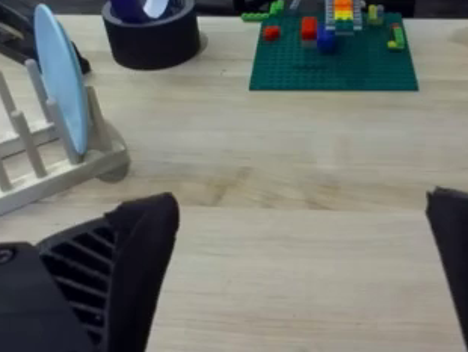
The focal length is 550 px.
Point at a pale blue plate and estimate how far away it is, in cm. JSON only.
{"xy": [56, 52], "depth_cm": 39.2}
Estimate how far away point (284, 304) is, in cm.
34.1
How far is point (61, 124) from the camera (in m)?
0.399
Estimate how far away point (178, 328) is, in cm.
32.9
